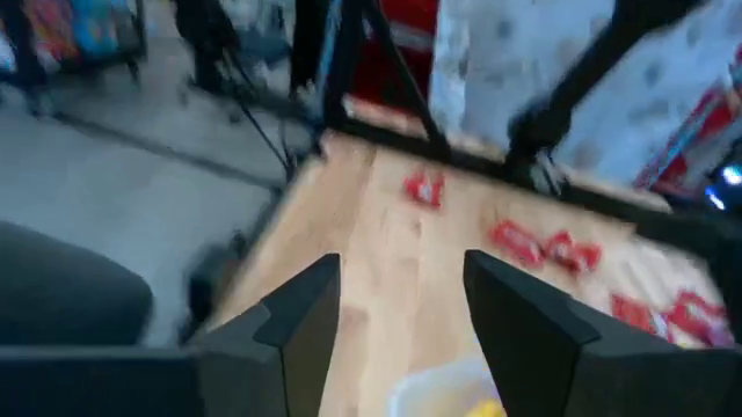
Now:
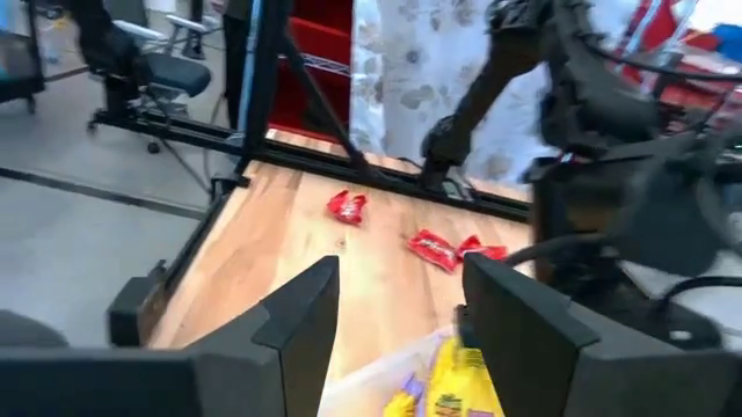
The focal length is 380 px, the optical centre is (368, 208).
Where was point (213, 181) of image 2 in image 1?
[289, 152]
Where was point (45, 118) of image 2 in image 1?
[145, 85]
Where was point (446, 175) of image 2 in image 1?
[535, 160]
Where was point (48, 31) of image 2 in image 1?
[152, 9]
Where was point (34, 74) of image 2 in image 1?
[137, 44]
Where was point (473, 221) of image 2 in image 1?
[562, 214]
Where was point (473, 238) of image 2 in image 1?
[562, 232]
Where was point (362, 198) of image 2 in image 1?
[440, 180]
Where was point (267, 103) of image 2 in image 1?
[347, 74]
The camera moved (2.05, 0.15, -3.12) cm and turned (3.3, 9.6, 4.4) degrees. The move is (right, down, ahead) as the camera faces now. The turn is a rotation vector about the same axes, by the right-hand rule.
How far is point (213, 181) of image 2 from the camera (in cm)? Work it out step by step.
Same point in image 1: (289, 152)
Lens distortion: small
Corrected for the turn = (289, 152) rotated by (-3.3, -9.6, -4.4) degrees = (217, 181)
Shift in x = 217 - 213 = 4 px, too small to triangulate
Depth ≈ 61.2 cm
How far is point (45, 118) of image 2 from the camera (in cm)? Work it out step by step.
Same point in image 1: (145, 85)
Lens distortion: small
Corrected for the turn = (145, 85) rotated by (-3.3, -9.6, -4.4) degrees = (45, 117)
Shift in y = 117 - 118 = -1 px, too small to triangulate
Depth ≈ 218.5 cm
